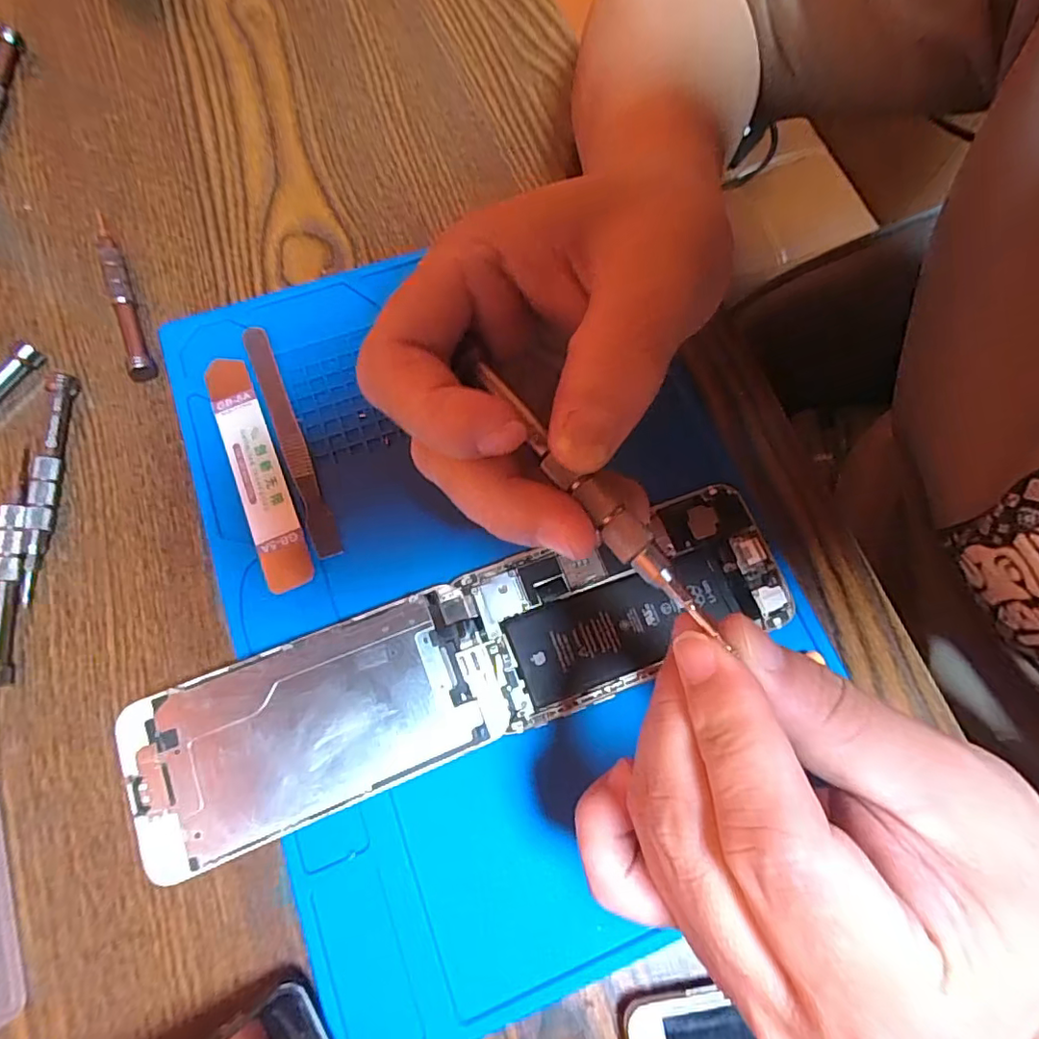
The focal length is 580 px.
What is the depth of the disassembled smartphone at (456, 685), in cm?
23.1
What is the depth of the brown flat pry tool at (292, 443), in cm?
26.1
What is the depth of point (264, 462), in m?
0.255
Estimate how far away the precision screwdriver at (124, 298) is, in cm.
28.3
